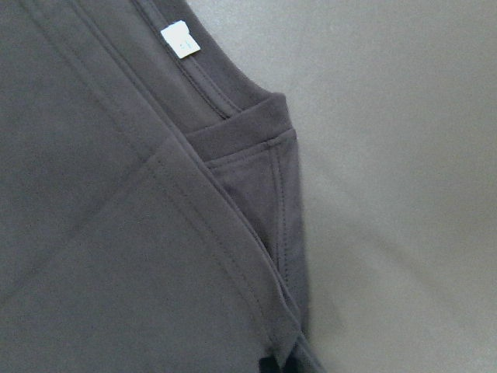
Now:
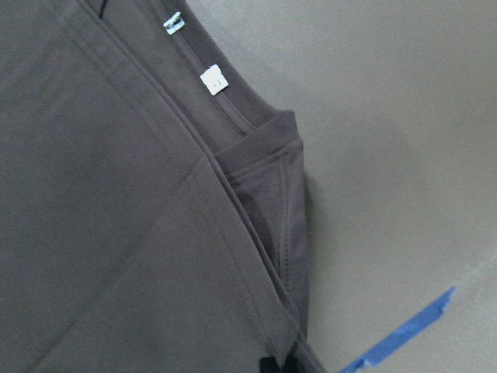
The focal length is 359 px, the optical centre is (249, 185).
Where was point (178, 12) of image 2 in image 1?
out of view
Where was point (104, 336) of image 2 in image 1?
out of view
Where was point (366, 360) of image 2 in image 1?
out of view
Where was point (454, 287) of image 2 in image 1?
out of view
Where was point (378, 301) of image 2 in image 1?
out of view
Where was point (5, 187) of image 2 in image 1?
out of view
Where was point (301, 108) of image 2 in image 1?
[392, 120]
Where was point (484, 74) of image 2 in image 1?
out of view
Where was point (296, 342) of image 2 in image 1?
moved
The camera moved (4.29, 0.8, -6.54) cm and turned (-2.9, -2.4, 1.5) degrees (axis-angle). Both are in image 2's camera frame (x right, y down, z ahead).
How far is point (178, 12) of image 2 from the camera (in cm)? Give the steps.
Same point in image 1: out of view, so can't triangulate
Depth ≈ 24.0 cm
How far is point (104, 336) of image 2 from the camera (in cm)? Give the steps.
Same point in image 1: out of view, so can't triangulate
Depth ≈ 23.5 cm
